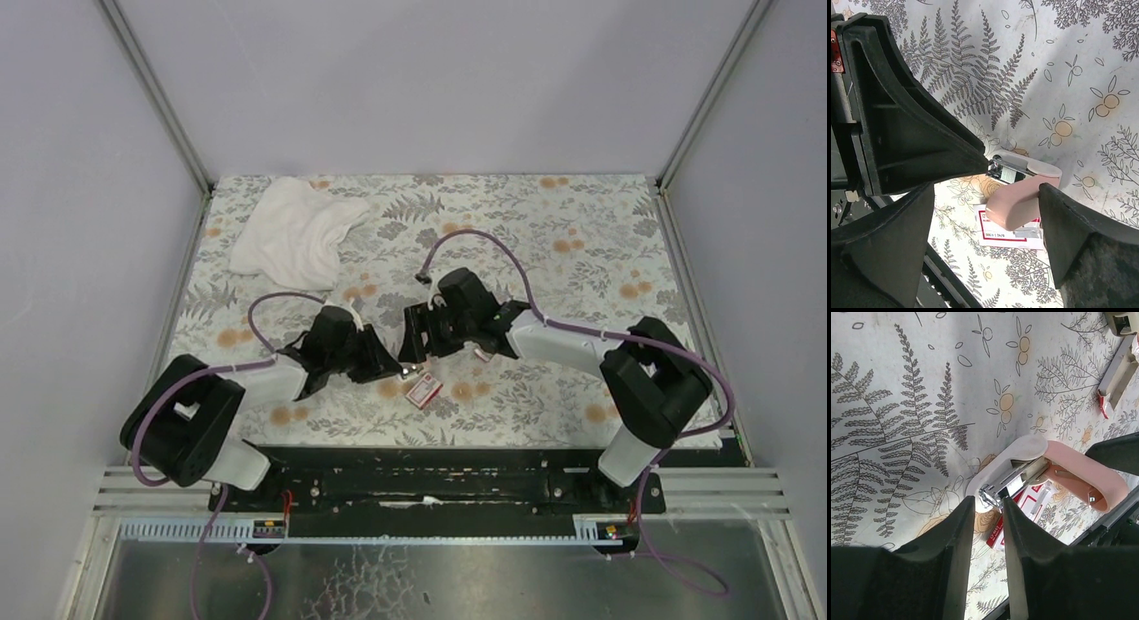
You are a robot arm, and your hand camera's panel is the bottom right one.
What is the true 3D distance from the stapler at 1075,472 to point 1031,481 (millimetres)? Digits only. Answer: 36
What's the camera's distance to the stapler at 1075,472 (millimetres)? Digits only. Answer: 141
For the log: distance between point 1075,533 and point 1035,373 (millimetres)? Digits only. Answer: 236
